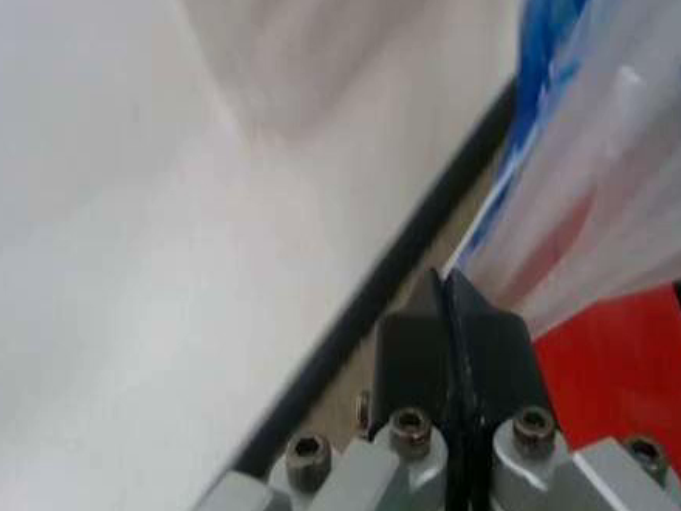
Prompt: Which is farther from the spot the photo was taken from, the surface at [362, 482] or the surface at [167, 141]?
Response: surface at [167, 141]

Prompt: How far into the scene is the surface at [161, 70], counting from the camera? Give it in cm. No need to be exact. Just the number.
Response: 27

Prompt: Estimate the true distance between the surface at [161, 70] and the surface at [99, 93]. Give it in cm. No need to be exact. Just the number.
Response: 3

